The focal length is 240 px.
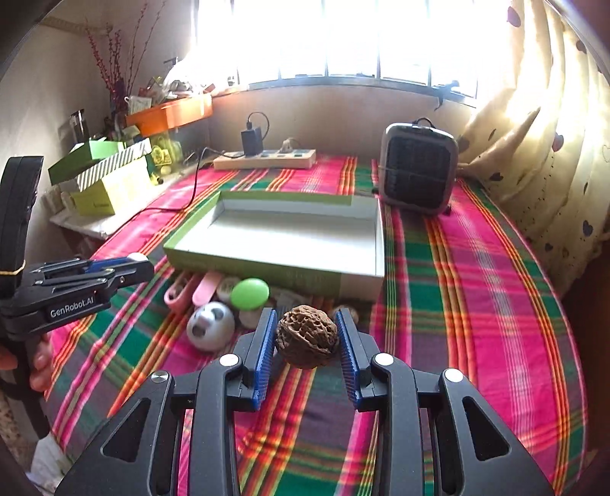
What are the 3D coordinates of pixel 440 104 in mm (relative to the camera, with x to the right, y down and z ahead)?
(350, -386, 430)

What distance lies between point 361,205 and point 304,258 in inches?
4.46

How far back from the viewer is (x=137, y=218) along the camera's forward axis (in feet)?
1.254

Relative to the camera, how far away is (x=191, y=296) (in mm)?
217

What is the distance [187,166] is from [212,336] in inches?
23.87

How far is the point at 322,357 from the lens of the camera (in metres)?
0.092

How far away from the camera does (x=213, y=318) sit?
0.182 metres

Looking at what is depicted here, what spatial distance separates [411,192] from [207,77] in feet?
2.136

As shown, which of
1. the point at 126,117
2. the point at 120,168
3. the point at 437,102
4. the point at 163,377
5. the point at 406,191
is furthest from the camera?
the point at 126,117

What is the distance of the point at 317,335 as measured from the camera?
9.8 centimetres

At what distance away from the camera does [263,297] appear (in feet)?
0.615

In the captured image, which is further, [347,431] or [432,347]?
[432,347]

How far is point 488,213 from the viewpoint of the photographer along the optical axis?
343 millimetres

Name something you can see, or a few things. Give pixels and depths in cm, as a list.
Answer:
- walnut (307, 336): 10.0 cm

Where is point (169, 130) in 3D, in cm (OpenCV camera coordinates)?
(-37.1, -34.8, 50.8)

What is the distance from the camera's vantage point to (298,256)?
0.875ft

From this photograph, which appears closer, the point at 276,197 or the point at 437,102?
the point at 276,197

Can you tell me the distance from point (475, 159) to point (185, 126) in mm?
772
